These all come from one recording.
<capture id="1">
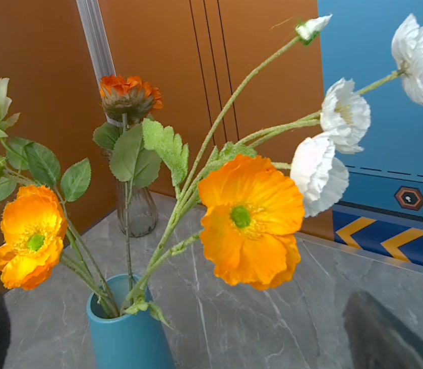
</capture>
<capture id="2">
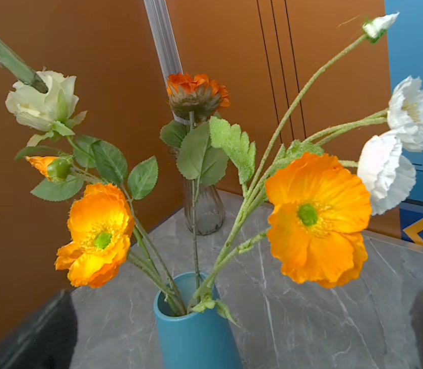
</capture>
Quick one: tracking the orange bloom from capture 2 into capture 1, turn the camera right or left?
Left.
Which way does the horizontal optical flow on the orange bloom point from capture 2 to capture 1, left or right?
Left.
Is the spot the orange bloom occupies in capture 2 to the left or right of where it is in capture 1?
Right.
